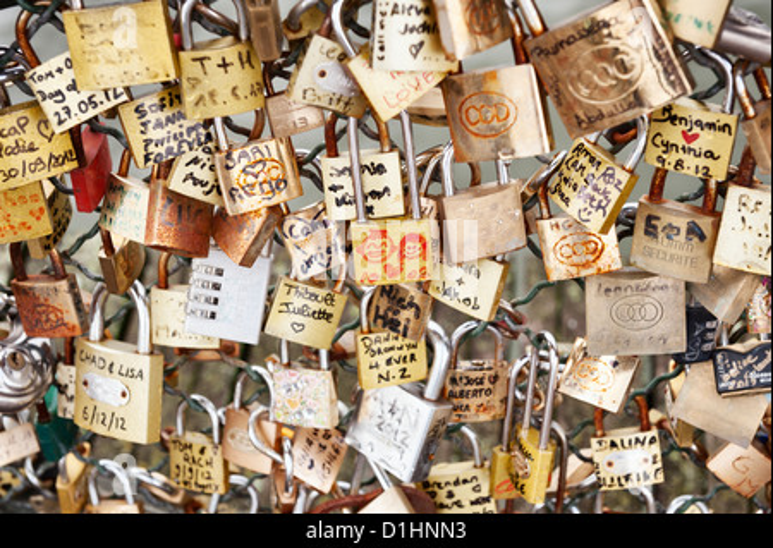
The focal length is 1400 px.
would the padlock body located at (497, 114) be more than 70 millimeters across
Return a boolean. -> False
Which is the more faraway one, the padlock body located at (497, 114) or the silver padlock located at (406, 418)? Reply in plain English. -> When the padlock body located at (497, 114) and the silver padlock located at (406, 418) are compared by camera distance, the farther is the silver padlock.
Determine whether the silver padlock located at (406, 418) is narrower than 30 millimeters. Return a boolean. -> False
